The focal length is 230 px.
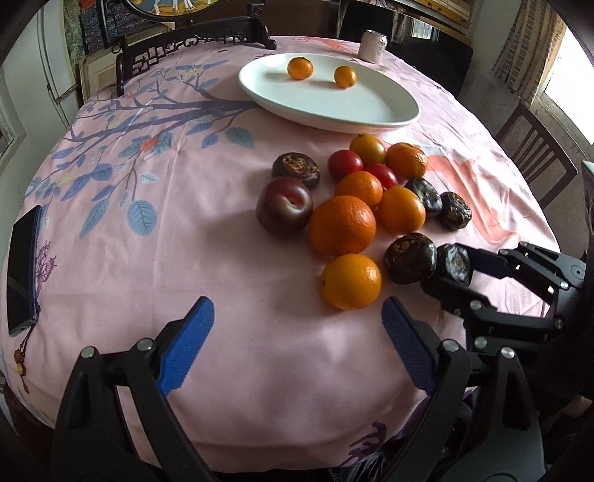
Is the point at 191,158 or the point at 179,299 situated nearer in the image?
the point at 179,299

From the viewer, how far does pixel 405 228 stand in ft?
0.531

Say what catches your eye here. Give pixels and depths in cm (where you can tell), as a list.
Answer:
- dark phone [22, 260]
- wooden chair [535, 159]
- soda can [372, 45]: 39.4 cm
- white plate [371, 108]: 27.6 cm

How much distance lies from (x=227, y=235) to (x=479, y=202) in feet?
0.933

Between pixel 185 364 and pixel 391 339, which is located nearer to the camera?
pixel 185 364

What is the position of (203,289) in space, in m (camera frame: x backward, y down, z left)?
(-0.140, 0.036, 0.062)

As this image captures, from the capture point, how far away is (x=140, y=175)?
0.600 ft

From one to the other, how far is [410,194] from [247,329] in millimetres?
153

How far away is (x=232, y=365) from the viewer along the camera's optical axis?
115 millimetres

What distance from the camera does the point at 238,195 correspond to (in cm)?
18.2

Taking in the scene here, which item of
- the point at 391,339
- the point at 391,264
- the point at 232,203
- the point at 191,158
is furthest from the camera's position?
the point at 191,158

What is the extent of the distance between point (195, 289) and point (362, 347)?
116 mm

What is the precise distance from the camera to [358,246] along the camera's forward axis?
13.7 centimetres

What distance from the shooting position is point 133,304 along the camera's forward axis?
125mm

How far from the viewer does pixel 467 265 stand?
5.28 inches

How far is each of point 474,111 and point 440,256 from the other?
5.618 ft

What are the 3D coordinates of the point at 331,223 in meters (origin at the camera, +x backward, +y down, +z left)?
(-0.134, -0.007, -0.020)

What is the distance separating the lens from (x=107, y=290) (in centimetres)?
12.6
